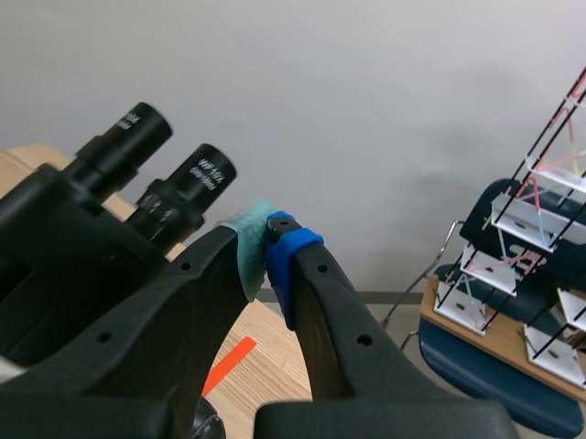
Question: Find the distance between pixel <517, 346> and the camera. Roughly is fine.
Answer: 1028mm, roughly.

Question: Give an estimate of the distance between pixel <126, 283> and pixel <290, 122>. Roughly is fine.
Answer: roughly 949mm

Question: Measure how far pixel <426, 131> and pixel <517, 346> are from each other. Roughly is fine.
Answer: Roughly 693mm in a straight line.

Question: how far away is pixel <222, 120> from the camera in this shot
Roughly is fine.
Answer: 1038mm, roughly.

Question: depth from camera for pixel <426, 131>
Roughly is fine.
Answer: 1120mm or so.

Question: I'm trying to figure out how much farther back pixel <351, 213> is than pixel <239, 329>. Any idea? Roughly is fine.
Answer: My estimate is 762mm.

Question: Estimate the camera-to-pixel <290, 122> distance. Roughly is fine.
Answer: Around 1063mm.

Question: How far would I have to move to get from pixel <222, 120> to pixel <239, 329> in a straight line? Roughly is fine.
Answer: My estimate is 687mm.

